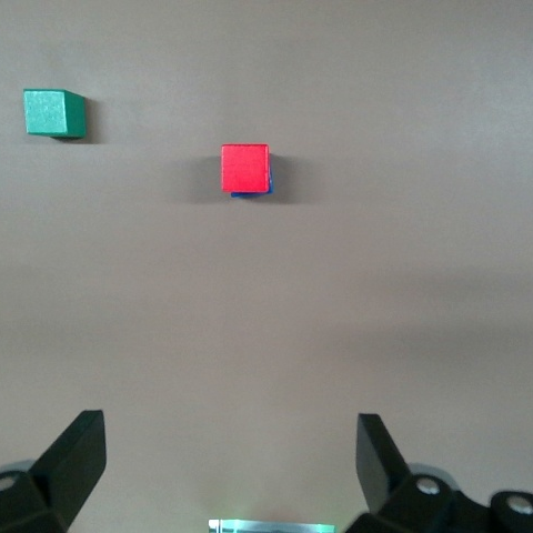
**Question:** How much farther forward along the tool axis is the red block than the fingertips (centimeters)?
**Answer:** Close to 30.9 centimeters.

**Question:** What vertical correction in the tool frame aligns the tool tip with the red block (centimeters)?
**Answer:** Target offset 13.8 centimeters up.

